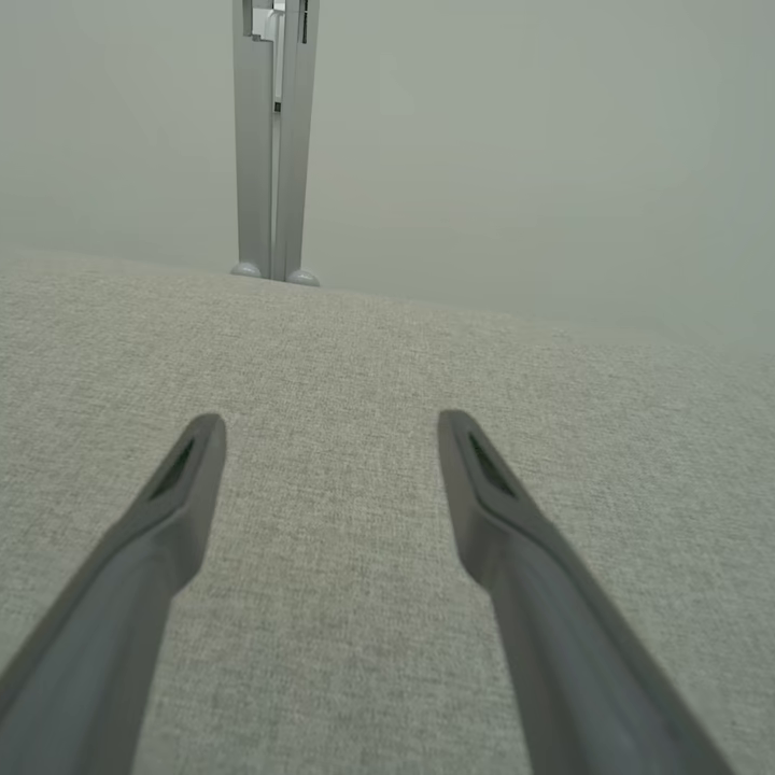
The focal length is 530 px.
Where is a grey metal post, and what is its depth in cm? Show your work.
Pixel: (273, 140)
Opposite edges: (234, 142), (308, 143)
Apparent size = sqrt((308 - 234)^2 + (143 - 142)^2) = 74 px
Actual size ≈ 7.8 cm
Depth = focal length * actual size / apparent size = 530 * 7.8 / 74 = 55.9 cm
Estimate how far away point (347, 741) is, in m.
0.119
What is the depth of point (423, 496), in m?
0.179
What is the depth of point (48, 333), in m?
0.241
